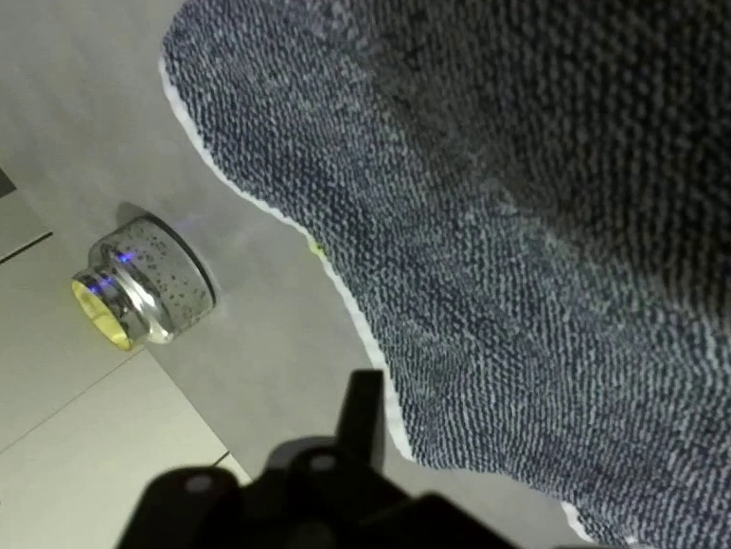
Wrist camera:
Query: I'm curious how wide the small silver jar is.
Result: 8.3cm
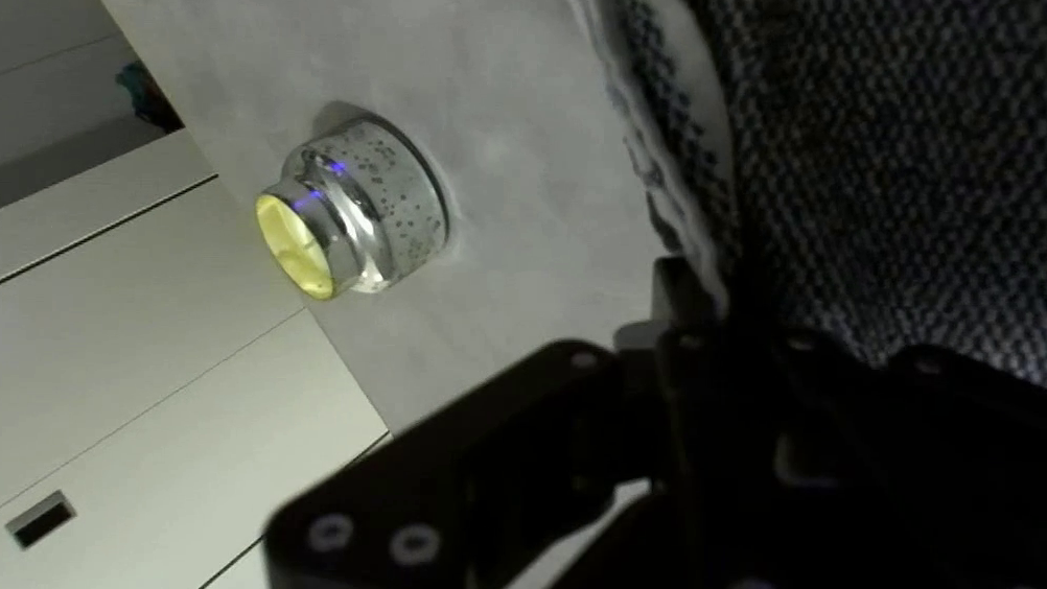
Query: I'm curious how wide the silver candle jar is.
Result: 8.9cm
